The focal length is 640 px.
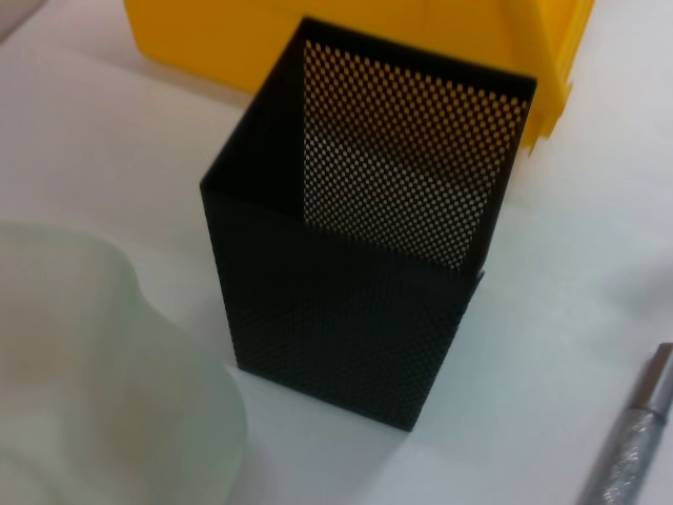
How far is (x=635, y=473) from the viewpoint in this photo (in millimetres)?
219

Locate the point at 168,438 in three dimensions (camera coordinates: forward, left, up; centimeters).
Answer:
(19.9, 4.9, -5.6)

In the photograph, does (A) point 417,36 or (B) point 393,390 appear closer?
(B) point 393,390

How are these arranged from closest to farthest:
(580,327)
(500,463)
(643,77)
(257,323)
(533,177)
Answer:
(257,323) → (500,463) → (580,327) → (533,177) → (643,77)

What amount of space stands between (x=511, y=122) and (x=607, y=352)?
116 millimetres

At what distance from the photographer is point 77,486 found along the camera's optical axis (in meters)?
0.22

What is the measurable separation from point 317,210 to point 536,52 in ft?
0.33

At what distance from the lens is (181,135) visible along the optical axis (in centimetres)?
31.4

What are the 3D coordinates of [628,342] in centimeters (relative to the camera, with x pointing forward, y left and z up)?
(25.9, -12.0, -3.5)

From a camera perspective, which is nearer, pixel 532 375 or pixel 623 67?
pixel 532 375

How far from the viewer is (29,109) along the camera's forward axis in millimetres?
320

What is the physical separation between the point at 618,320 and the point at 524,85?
0.13 m

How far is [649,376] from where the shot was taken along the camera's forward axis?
0.24m

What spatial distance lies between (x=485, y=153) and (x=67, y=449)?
176 mm

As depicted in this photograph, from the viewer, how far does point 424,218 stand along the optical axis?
0.789ft

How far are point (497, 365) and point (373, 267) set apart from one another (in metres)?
0.12

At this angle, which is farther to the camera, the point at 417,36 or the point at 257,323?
the point at 417,36

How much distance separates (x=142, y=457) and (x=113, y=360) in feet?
0.11

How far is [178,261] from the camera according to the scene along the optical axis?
0.28 m

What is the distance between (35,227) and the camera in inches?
8.53

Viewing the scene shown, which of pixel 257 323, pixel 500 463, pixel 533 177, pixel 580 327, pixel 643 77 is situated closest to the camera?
pixel 257 323

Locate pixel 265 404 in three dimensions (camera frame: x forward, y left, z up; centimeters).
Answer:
(24.2, 2.4, -5.6)

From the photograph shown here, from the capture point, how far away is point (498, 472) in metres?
0.23
